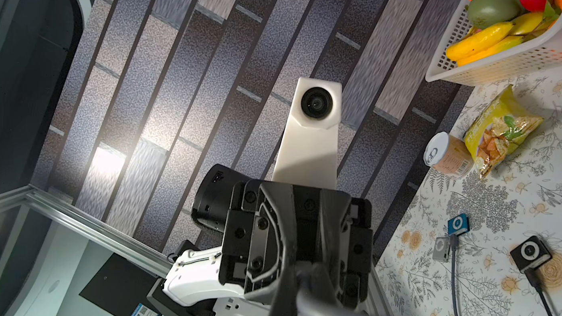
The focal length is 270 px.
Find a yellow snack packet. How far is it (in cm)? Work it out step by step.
Position in the image: (501, 128)
Endpoints: (480, 114), (514, 150)
Apparent size = √((514 − 480)² + (150 − 114)²) = 50 px
Real size ≈ 8.3 cm
Depth = focal length × real size / apparent size = 270 × 8.3 / 50 = 44.8 cm
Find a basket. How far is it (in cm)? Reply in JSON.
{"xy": [559, 49], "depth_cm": 39.2}
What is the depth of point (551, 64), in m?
0.44
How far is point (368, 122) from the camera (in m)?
0.72
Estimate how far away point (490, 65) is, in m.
0.49
